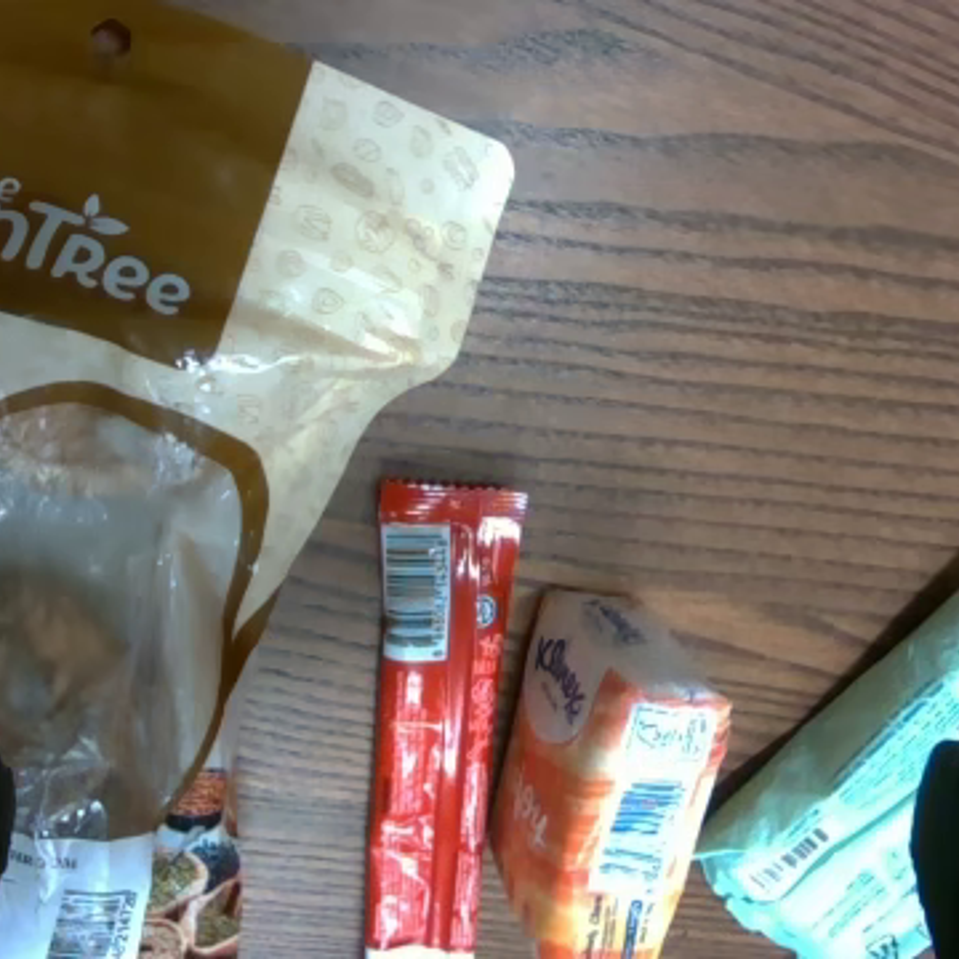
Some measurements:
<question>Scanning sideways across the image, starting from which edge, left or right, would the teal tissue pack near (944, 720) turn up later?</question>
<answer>left</answer>
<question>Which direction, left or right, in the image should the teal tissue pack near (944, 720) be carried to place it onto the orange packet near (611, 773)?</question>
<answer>left</answer>
